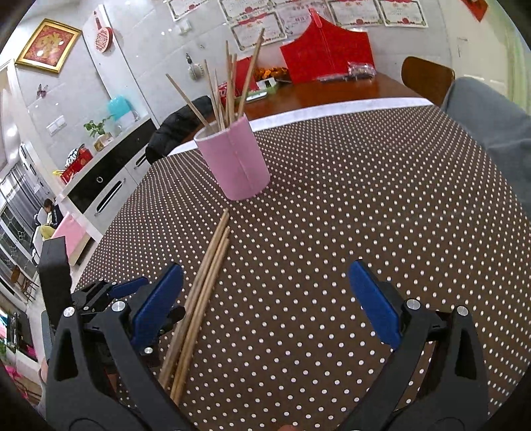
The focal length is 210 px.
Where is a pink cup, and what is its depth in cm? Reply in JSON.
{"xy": [231, 152], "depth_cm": 25.4}
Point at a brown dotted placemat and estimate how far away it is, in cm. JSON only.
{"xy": [399, 190], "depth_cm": 21.3}
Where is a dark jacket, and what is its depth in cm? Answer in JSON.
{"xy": [183, 121], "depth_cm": 82.2}
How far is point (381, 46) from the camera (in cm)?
70.8
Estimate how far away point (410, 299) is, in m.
0.064
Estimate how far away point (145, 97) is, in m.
1.189
